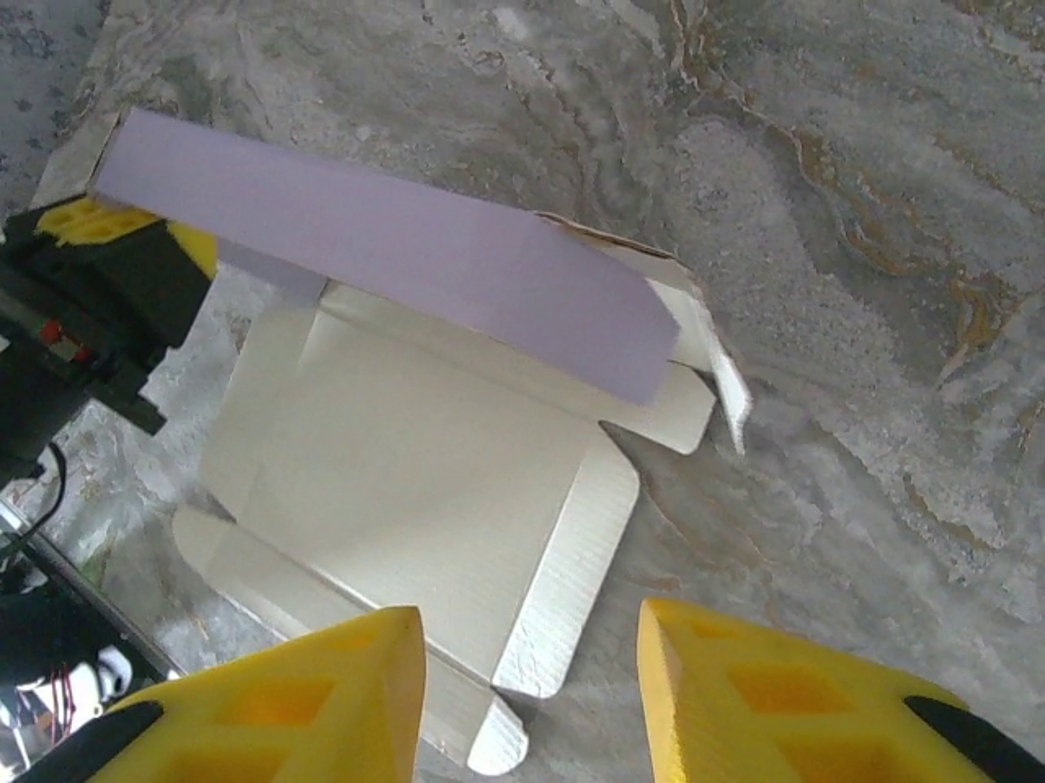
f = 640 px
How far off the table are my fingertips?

Roughly 206 mm.

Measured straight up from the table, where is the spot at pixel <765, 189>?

Roughly 0 mm.

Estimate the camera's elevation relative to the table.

Roughly 295 mm.

